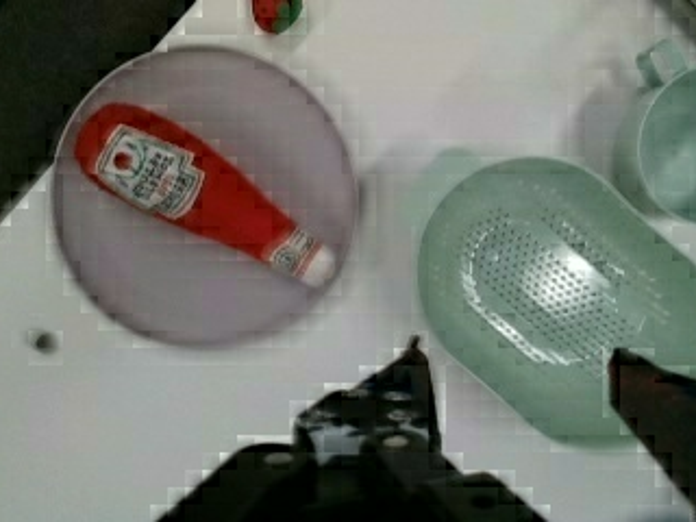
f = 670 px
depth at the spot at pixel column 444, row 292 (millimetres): 536
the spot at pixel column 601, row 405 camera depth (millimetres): 526
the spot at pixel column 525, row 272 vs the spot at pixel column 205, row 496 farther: spot at pixel column 525, row 272
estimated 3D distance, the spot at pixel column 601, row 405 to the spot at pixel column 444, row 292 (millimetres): 154
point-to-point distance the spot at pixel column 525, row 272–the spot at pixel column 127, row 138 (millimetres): 326
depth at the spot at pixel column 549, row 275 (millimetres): 540
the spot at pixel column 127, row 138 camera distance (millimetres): 510
